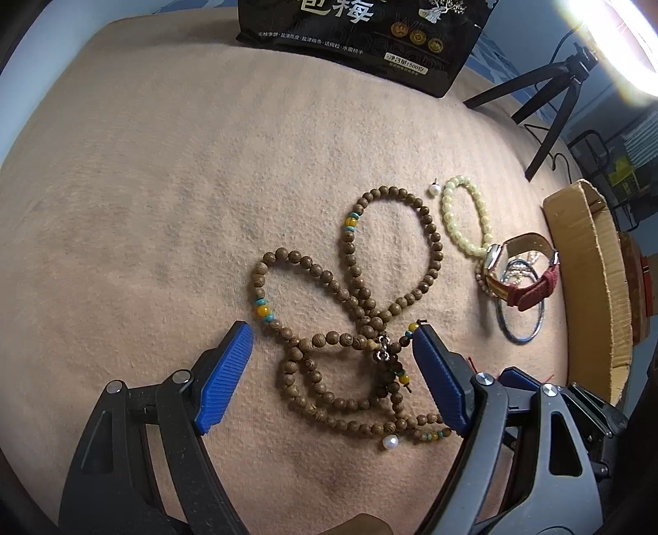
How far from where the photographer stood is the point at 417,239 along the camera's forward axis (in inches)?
6.07

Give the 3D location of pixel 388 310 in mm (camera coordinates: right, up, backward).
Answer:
(33, -28, -135)

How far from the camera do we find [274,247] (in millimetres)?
132

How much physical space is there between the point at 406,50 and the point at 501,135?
0.163m

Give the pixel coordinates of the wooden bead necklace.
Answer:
(354,313)

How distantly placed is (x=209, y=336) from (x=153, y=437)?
0.238 ft

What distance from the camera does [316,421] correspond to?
0.110m

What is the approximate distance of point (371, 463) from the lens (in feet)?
0.354

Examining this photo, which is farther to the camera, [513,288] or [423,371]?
[513,288]

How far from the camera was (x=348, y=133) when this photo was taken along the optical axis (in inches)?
6.59

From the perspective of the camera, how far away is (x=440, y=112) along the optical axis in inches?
8.25

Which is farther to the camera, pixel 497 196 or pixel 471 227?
pixel 497 196

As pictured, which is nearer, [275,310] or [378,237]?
[275,310]

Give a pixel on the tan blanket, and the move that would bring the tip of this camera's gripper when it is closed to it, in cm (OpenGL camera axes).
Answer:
(144,185), offset (-11.4, 8.0, 0.9)

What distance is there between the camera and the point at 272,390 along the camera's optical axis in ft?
0.363

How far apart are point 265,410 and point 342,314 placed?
64 mm

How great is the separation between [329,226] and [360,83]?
15.5 centimetres

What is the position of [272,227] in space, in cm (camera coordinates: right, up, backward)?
(-3.1, 1.7, -13.4)

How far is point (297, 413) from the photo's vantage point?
4.32 inches
